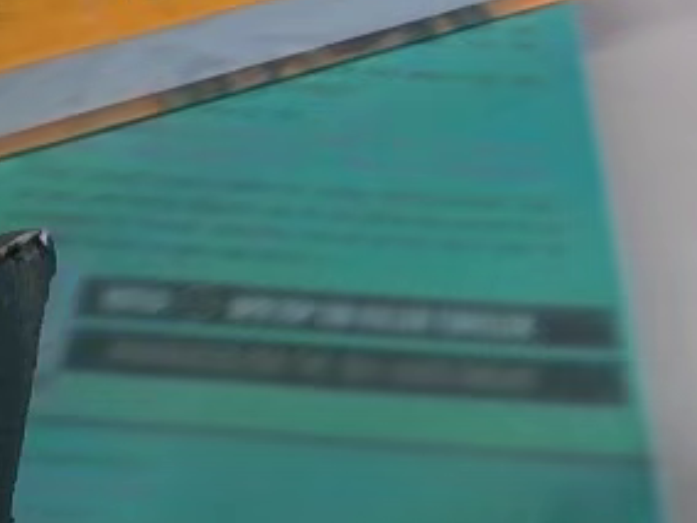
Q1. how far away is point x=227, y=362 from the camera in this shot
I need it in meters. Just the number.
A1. 0.20

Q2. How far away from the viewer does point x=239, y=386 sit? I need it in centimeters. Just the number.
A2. 19

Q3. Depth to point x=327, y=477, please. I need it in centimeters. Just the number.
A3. 18

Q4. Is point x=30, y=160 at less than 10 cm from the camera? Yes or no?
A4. No.

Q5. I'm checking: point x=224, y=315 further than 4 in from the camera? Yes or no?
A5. Yes.

